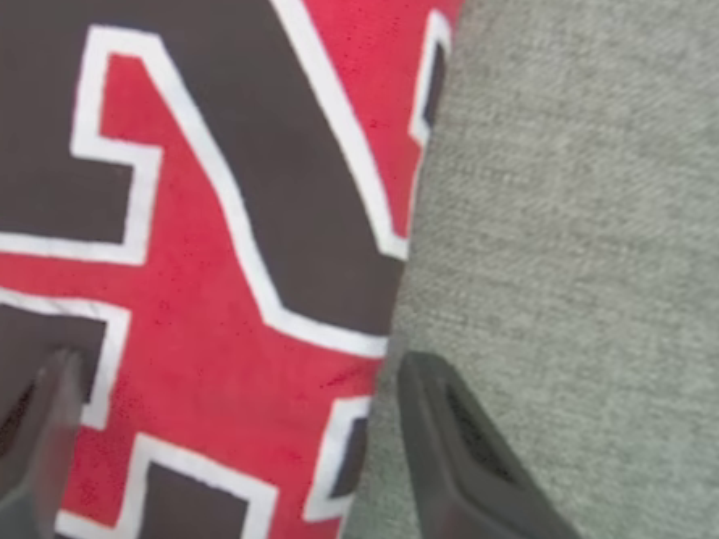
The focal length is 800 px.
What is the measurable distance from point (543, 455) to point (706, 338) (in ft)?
0.085

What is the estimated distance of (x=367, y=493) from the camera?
0.374 feet

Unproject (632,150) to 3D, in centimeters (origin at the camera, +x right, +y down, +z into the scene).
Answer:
(3.5, -1.6, 11.4)

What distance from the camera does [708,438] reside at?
0.369 feet

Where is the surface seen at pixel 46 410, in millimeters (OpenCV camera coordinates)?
(-35, 16, 85)

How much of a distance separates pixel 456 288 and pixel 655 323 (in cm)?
2.6

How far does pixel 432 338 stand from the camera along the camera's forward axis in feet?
0.375

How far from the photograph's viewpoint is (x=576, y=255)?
0.114 meters

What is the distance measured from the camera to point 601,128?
0.114m

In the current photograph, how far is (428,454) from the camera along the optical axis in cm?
9.1

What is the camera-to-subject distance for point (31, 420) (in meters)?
0.083

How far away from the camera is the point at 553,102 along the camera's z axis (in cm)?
11.4

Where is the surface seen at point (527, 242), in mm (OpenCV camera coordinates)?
(22, -3, 114)

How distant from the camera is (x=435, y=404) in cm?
9.6
